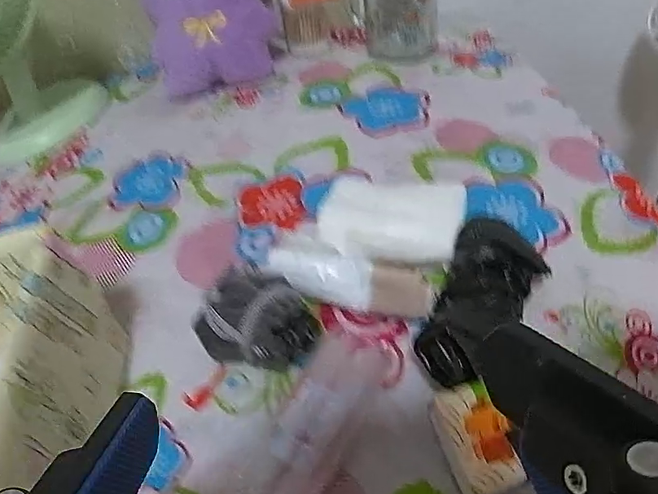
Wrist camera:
> If this photo were rotated 180 degrees, which would then sit nearer the bottom edge, the purple plush toy or the small tissue pack at column 481, row 439?
the purple plush toy
> If I put my fingers on the right side of the grey-black roll, from the camera's view, are they between the grey-black roll and the small tissue pack at column 481, row 439?
yes
> Suppose one were moved onto the camera's line of sight to the other, both keeping their distances. Which of the purple plush toy or the small tissue pack at column 481, row 439 would be blocked?
the purple plush toy
> If a vertical line swept across the image from left to right, which would it hit last: the purple plush toy or the small tissue pack at column 481, row 439?
the small tissue pack
> If a portrait-mode effect kept the foreground crisp and blurred the background, which of the purple plush toy or the pink-wrapped pack at column 306, row 443 would end up sharper?
the pink-wrapped pack
